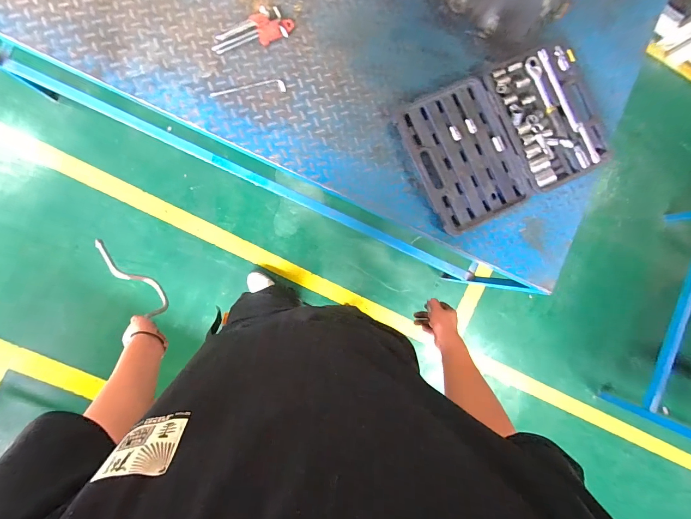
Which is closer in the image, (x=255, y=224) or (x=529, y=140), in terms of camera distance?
(x=529, y=140)

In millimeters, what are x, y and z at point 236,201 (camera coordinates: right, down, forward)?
(-523, -275, 1517)

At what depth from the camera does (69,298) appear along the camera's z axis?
1.41 m

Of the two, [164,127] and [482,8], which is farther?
[164,127]

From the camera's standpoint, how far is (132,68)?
79.7 cm

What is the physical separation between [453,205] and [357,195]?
0.872ft

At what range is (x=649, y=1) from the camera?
3.016ft

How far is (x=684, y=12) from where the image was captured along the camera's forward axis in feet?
5.77

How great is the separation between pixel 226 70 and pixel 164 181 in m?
0.83

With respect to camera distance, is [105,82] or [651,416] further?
[651,416]

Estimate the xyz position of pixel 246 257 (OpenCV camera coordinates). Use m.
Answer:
(-0.473, -0.012, 1.514)

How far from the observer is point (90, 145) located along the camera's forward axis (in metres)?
1.40

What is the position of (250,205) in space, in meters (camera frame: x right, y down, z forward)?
(-0.458, -0.258, 1.524)

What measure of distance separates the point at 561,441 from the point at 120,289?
8.045ft

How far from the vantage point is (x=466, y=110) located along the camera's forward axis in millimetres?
882

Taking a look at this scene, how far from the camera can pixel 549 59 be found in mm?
906

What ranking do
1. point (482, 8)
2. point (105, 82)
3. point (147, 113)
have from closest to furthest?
1. point (482, 8)
2. point (105, 82)
3. point (147, 113)

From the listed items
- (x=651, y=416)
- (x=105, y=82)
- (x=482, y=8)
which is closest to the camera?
(x=482, y=8)

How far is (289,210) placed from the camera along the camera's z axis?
1542 mm

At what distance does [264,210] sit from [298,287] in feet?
1.34

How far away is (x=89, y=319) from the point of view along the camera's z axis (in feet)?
4.63

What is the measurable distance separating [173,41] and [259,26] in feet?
0.73

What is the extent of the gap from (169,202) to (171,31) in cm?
84.7
